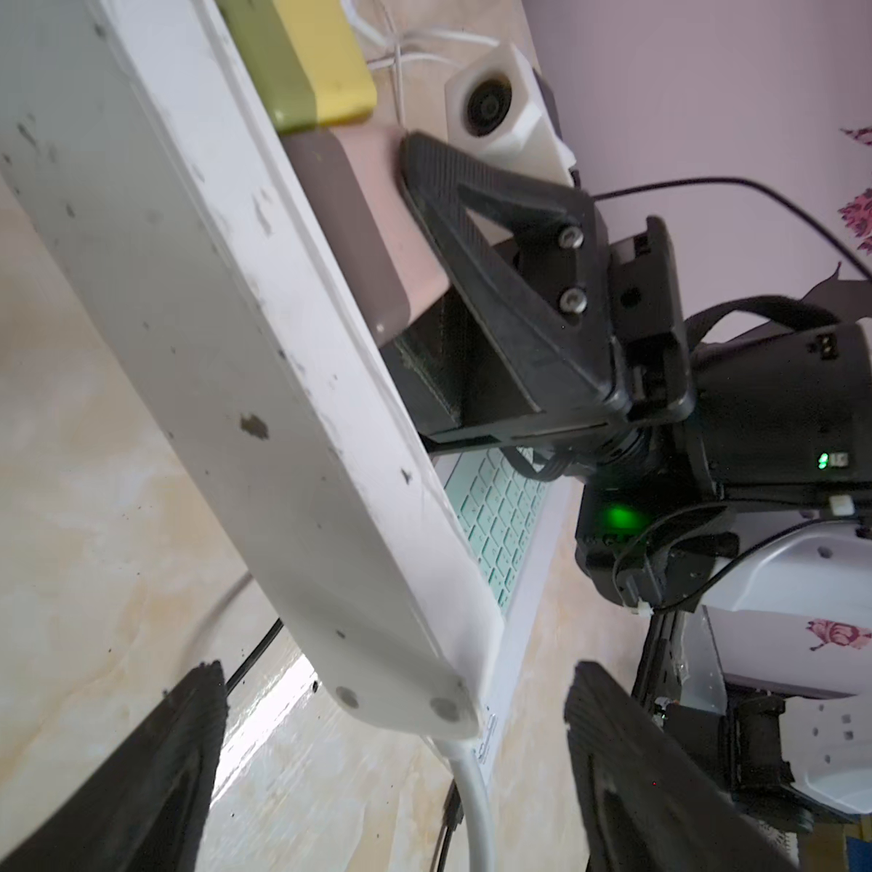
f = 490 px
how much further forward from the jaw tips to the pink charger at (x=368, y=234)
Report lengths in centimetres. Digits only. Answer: 5.5
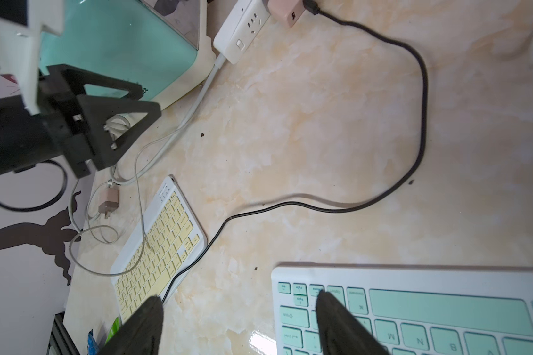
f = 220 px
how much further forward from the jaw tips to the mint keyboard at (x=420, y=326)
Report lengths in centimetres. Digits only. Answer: 3.8
